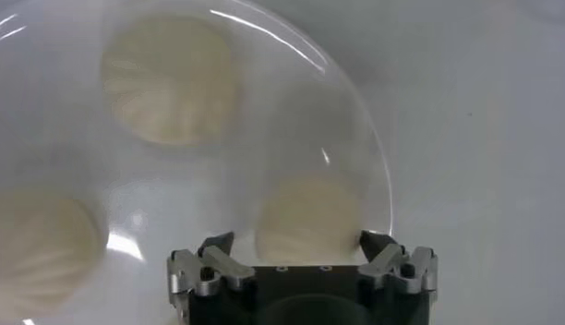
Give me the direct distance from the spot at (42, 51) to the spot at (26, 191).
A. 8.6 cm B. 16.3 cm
A.
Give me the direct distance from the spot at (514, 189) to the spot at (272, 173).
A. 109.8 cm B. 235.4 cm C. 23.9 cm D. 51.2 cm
C.
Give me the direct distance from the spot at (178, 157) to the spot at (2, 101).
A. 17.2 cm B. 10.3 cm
B.
